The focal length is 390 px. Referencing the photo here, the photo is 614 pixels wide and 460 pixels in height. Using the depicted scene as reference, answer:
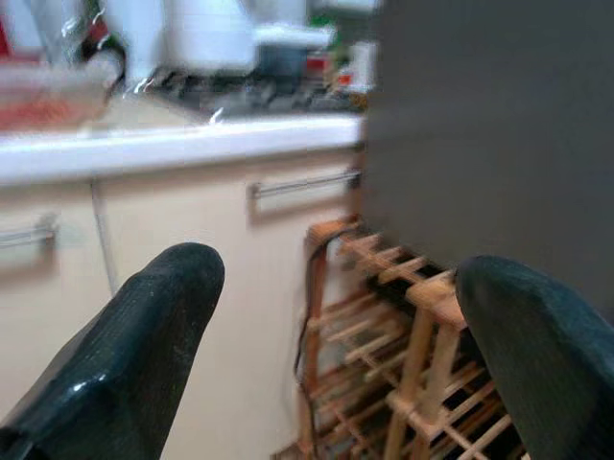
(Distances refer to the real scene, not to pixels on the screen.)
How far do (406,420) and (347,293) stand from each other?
0.853ft

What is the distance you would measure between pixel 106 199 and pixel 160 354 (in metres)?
0.448

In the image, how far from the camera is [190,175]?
0.508 meters

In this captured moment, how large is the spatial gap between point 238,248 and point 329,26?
725mm

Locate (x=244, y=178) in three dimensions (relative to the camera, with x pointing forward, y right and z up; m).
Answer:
(0.554, -0.092, 0.073)

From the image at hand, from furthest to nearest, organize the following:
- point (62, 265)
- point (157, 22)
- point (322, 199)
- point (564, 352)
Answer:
point (157, 22), point (322, 199), point (62, 265), point (564, 352)

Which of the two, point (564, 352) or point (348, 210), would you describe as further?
point (348, 210)

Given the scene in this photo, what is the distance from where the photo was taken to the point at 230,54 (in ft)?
2.666

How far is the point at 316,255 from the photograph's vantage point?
0.660m

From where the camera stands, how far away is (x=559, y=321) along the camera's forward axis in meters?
0.067

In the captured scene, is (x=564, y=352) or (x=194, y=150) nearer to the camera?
(x=564, y=352)

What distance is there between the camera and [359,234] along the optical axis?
0.650 meters

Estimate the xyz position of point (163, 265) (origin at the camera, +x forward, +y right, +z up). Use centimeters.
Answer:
(8.1, -3.0, -0.7)

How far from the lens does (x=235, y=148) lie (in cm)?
52.0

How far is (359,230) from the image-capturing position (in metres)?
0.656

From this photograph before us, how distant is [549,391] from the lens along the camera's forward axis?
0.068 m

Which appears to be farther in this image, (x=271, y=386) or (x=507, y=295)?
(x=271, y=386)

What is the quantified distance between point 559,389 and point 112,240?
50.3 centimetres

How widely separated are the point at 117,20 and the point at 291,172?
0.616m

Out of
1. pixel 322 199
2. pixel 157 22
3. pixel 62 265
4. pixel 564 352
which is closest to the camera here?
pixel 564 352

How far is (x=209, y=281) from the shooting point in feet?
0.307

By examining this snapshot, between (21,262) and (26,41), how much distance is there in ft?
1.954

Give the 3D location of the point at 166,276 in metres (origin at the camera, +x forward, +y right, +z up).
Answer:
(0.077, -0.028, -0.009)
